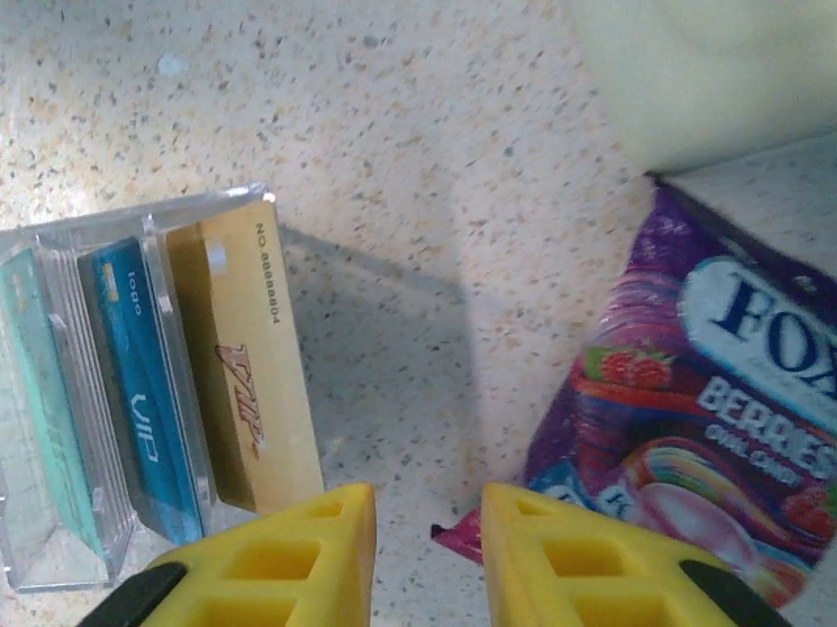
### To increase the gap between the purple snack packet seen at (693,406) and the credit cards seen at (132,393) by moving only the purple snack packet seen at (693,406), do I sweep it right or left in the image?
right

### Sweeping your eyes across this photo in one direction, from which side, left or right, should you start so that the credit cards seen at (132,393) is seen before the purple snack packet seen at (693,406)?
left

